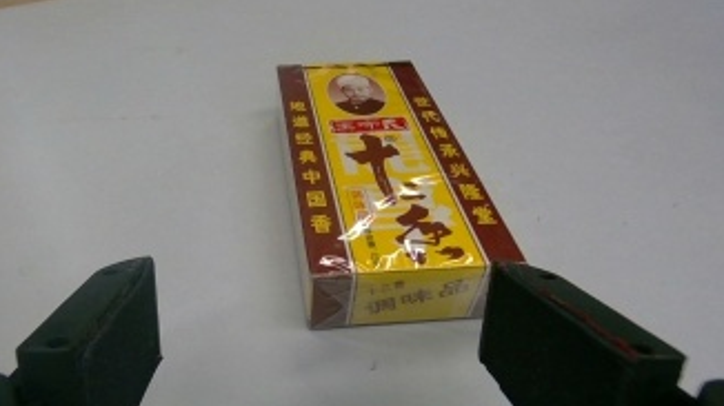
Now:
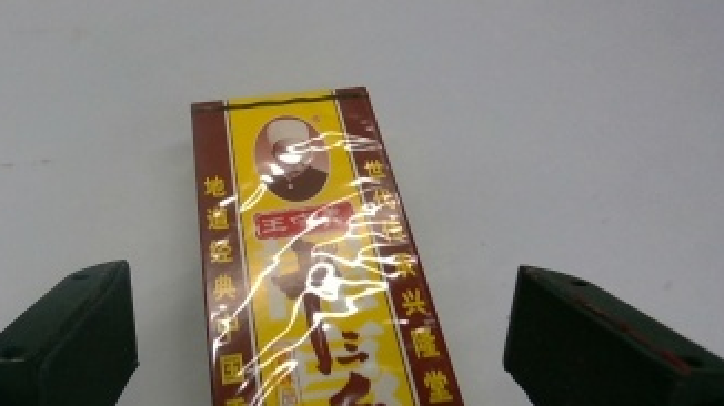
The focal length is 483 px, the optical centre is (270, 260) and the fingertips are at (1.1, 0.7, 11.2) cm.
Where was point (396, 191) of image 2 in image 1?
[440, 114]
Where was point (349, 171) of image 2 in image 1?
[402, 102]
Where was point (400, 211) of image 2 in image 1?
[444, 124]
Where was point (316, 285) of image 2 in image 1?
[380, 158]
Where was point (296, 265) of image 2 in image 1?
[364, 147]
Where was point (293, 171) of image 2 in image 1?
[358, 100]
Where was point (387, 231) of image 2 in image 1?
[434, 133]
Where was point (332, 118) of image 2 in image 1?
[386, 75]
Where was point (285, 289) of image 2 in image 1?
[357, 160]
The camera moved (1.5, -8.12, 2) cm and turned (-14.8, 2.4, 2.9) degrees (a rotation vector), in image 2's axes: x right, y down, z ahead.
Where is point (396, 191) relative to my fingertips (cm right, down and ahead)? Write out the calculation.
Match in image 1: (440, 114)
Lens distortion: small
With the camera's turn undone = (440, 114) rotated by (14.8, -2.4, -2.9) degrees = (425, -43)
Parallax in y = -43 - 191 = -234 px
Pixels from centre = -43 - 260 = -303 px
Depth = (focal length · move down - pixels from centre · move ahead) / parallax = (483 · (-8.12) - (-303) · 2) / (-234) = (-3921.96 - (-606)) / (-234) = -3315.96 / (-234) = 14.2 cm
Right of the camera = (x - centre x) · depth / focal length = (396 - 270) · 14.2 / 483 = 3.7 cm
Down from the camera = (y - centre y) · depth / focal length = (191 - 260) · 14.2 / 483 = -2.0 cm
Offset = (right, down, depth) - fingertips = (3.7, -2.0, 14.2) - (1.1, 0.7, 11.2) = (2.6, -2.7, 3.0) cm
Between the fingers? no
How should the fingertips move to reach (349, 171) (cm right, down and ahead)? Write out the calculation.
Match in image 1: (402, 102)
Lens distortion: small
With the camera's turn undone = (402, 102) rotated by (14.8, -2.4, -2.9) degrees = (384, -57)
Parallax in y = -57 - 171 = -228 px
Pixels from centre = -57 - 260 = -317 px
Depth = (focal length · move down - pixels from centre · move ahead) / parallax = (483 · (-8.12) - (-317) · 2) / (-228) = (-3921.96 - (-634)) / (-228) = -3287.96 / (-228) = 14.4 cm
Right of the camera = (x - centre x) · depth / focal length = (349 - 270) · 14.4 / 483 = 2.4 cm
Down from the camera = (y - centre y) · depth / focal length = (171 - 260) · 14.4 / 483 = -2.7 cm
Offset = (right, down, depth) - fingertips = (2.4, -2.7, 14.4) - (1.1, 0.7, 11.2) = (1.3, -3.4, 3.2) cm
Between the fingers? no
